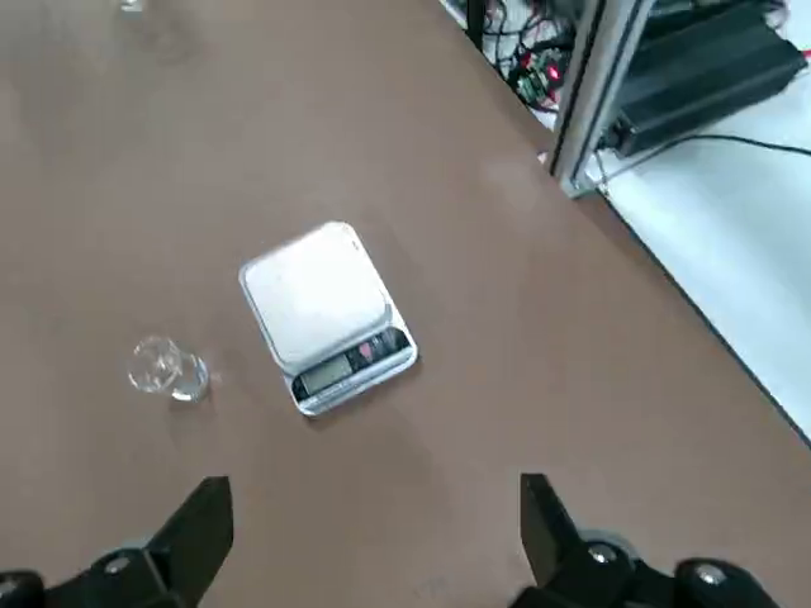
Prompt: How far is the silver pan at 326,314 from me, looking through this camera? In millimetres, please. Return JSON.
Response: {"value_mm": 554}

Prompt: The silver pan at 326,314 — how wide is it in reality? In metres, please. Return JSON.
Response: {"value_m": 0.146}

